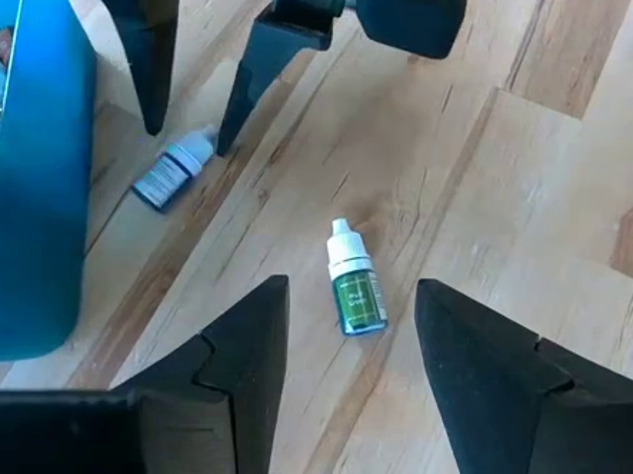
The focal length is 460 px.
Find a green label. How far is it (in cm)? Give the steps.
Pixel: (355, 284)
Opposite edges: (353, 273), (367, 331)
Apparent size = √((367 - 353)² + (331 - 273)²) = 60 px
True size ≈ 2.3 cm
Distance = focal length × true size / apparent size = 460 × 2.3 / 60 = 17.6 cm
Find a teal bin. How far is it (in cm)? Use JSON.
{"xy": [46, 174], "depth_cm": 18.3}
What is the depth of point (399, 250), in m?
0.204
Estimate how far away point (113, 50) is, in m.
0.252
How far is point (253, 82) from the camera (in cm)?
20.0
